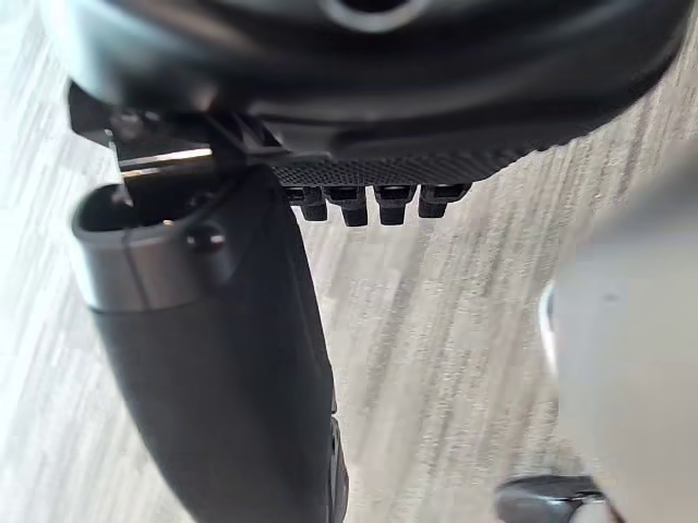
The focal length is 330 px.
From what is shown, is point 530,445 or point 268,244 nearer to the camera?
point 268,244

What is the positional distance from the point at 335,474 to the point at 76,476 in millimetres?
1282

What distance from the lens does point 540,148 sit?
0.230 feet

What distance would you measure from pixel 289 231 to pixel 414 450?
25.25 inches

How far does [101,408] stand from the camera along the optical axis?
918 millimetres

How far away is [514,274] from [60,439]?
4.384ft

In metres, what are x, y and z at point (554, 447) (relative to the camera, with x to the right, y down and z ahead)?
(0.307, 0.284, 0.510)

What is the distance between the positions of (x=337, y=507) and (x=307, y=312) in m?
0.06

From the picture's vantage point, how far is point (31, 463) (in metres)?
1.01

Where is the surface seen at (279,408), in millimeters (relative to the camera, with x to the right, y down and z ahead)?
(-13, 23, 53)

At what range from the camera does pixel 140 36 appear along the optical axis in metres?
0.03

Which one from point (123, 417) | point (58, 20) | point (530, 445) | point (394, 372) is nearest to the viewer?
point (58, 20)

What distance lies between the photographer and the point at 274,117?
45 millimetres

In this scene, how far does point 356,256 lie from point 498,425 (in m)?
0.40

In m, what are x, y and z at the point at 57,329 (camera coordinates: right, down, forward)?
(-0.987, 0.211, 1.063)

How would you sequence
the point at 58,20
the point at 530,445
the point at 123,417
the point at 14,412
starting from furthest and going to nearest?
the point at 14,412, the point at 123,417, the point at 530,445, the point at 58,20

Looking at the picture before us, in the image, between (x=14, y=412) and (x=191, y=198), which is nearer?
(x=191, y=198)

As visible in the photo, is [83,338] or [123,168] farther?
[83,338]

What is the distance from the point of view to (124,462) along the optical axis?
852mm

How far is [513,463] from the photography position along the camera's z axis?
52.8cm

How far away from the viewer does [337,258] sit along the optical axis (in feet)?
2.35

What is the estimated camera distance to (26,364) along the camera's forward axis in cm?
110.3
